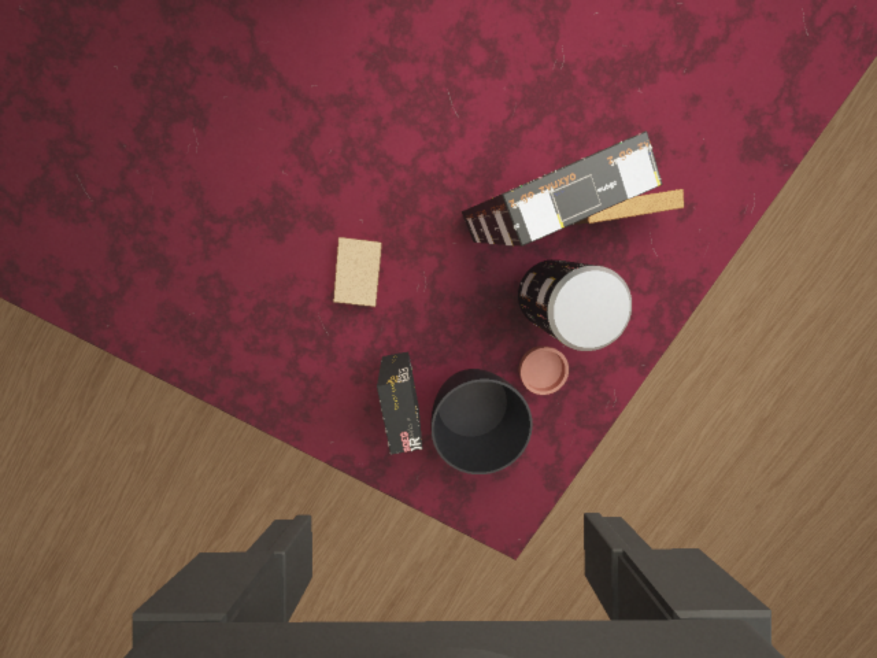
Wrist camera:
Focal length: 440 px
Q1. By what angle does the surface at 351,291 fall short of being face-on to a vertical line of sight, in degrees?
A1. 0°

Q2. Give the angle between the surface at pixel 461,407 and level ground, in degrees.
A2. 0°

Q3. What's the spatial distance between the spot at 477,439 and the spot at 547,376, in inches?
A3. 4.2 in

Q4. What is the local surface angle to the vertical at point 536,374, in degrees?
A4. 90°

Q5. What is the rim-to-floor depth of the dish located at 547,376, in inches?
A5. 0.4 in

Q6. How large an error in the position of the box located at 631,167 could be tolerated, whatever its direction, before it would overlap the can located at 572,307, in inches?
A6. 1.8 in

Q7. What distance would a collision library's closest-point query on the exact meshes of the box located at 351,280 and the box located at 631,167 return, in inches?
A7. 3.4 in

